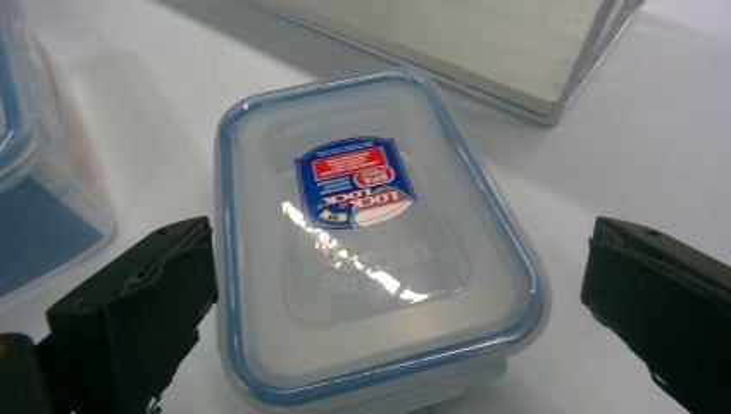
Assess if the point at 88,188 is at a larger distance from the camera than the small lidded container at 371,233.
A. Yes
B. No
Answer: A. Yes
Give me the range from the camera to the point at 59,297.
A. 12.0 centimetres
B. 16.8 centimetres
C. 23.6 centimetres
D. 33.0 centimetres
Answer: B. 16.8 centimetres
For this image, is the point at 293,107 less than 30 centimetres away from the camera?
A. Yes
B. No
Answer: A. Yes
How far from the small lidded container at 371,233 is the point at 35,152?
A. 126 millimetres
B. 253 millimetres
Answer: A. 126 millimetres
